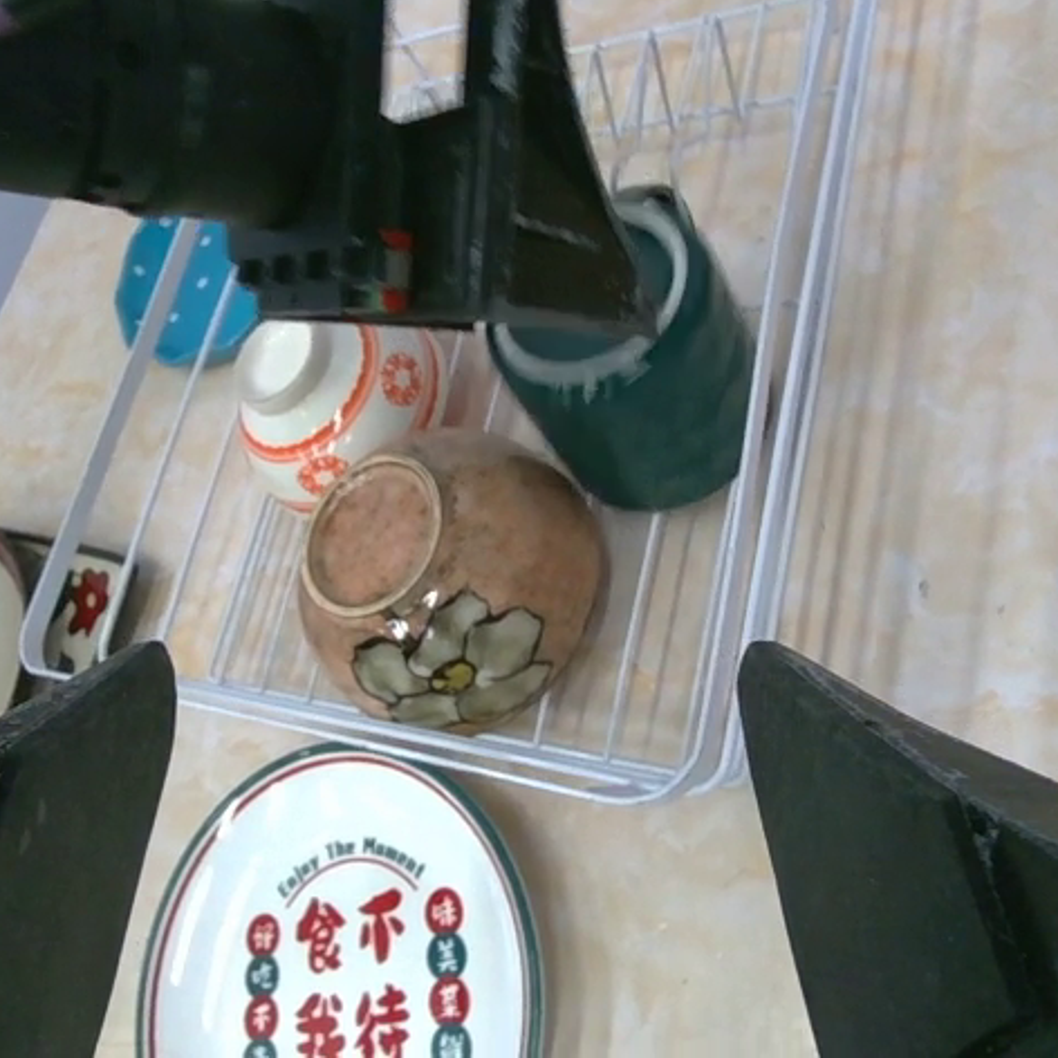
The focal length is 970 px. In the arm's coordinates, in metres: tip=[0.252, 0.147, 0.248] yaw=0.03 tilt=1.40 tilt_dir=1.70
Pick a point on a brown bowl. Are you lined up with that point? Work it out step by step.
Brown bowl: pixel (451, 565)
Spot straight below the gripper: (812, 875)
Gap right in the picture ≈ -0.089 m
Gap up in the picture ≈ 0.100 m
Picture right, in the arm's axes = (cos(yaw), sin(yaw)) = (cos(0.03), sin(0.03)) = (1.000, 0.030)
Picture up, in the arm's axes = (-sin(yaw), cos(yaw)) = (-0.030, 1.000)
Move = gap right · picture right + gap up · picture up = -0.089 · (1.000, 0.030) + 0.100 · (-0.030, 1.000) = (-0.092, 0.097) m
Target = tip + move = (0.252, 0.147) + (-0.092, 0.097) = (0.160, 0.244) m
Length of the move = √((-0.092)² + 0.097²) = 0.134 m
Lined up (within 0.02 m)? 0.134 ≥ 0.02, so no
